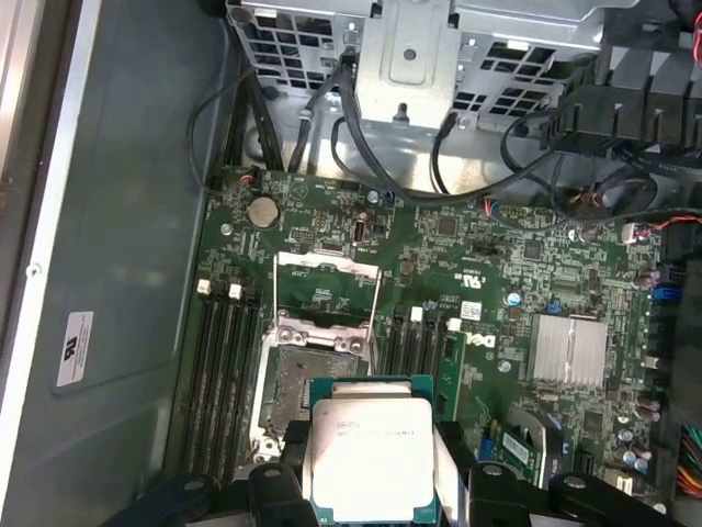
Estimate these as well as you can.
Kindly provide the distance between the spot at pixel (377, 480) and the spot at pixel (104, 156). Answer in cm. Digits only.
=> 16.6
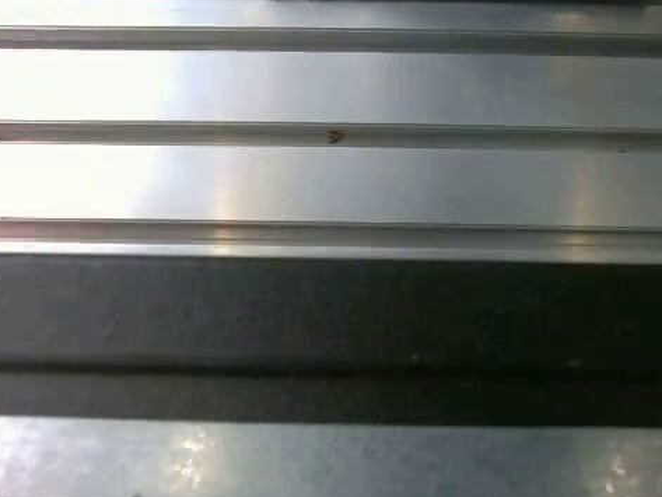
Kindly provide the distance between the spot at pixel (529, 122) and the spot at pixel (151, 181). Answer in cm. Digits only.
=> 15.2
